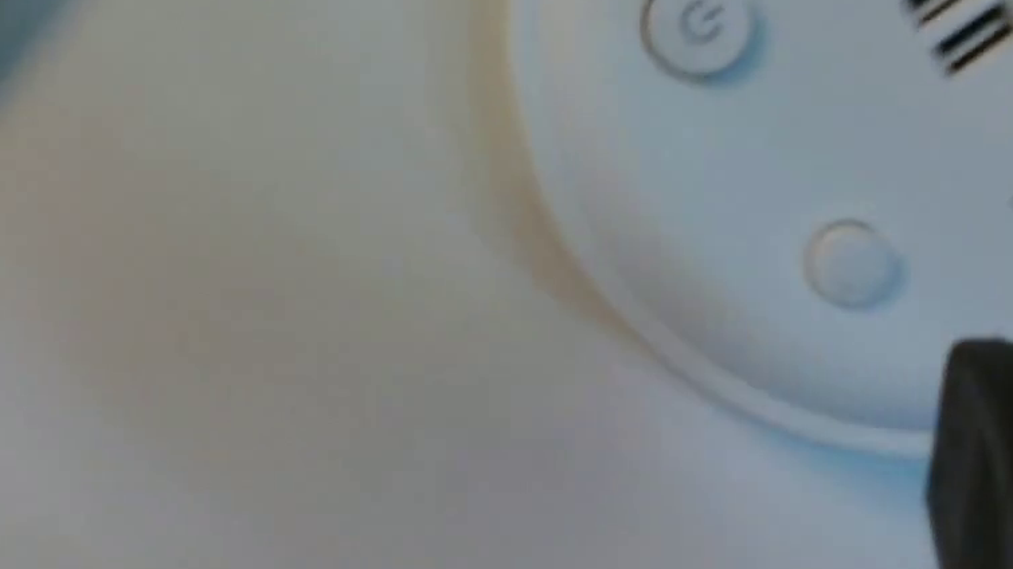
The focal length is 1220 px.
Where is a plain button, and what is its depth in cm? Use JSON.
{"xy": [853, 263], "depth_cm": 17.8}
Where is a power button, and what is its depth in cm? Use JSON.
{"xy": [700, 22], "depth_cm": 17.1}
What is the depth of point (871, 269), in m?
0.178
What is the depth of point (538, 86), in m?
0.177
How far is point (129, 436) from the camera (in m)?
0.201
